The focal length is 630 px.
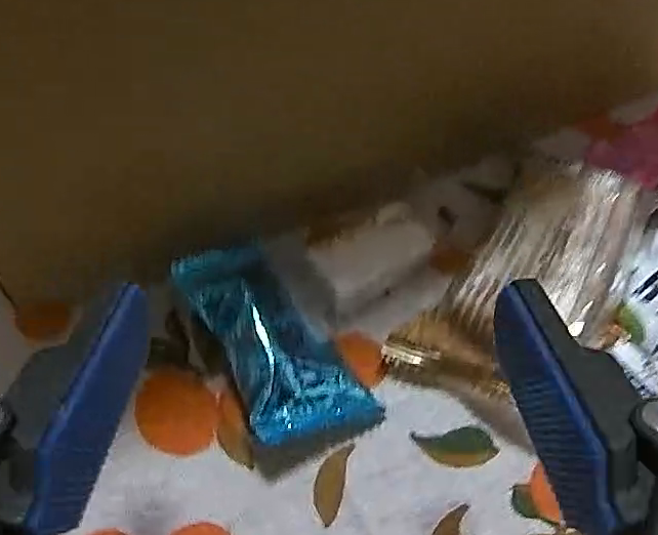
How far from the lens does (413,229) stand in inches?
7.87

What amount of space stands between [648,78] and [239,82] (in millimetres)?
197

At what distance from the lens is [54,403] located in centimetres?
8.3

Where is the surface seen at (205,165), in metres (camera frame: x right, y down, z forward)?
(-0.033, -0.027, 0.166)

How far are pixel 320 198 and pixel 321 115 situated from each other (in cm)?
3.9

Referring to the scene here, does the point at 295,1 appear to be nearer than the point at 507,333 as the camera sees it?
No

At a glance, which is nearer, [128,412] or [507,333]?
[507,333]

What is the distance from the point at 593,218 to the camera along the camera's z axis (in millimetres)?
187

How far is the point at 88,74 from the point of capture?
12.5 cm

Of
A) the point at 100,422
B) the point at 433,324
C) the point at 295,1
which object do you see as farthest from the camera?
the point at 433,324

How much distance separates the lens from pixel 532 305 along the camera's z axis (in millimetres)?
106

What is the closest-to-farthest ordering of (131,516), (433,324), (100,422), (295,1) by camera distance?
(100,422) → (295,1) → (131,516) → (433,324)

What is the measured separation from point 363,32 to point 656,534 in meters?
0.130

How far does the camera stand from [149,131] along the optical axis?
0.146 meters

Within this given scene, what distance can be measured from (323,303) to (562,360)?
10.3 centimetres

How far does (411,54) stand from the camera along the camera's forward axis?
0.538ft

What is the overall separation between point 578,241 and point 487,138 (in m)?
0.058

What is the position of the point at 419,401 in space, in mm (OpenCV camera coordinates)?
(26, 40, 181)

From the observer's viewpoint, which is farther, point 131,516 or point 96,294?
point 96,294

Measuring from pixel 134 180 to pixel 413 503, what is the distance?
0.114 m

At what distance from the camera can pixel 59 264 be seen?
0.174m

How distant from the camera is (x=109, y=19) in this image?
0.378 feet

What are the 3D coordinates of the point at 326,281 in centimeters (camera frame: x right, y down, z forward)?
(-0.1, 0.4, 18.8)
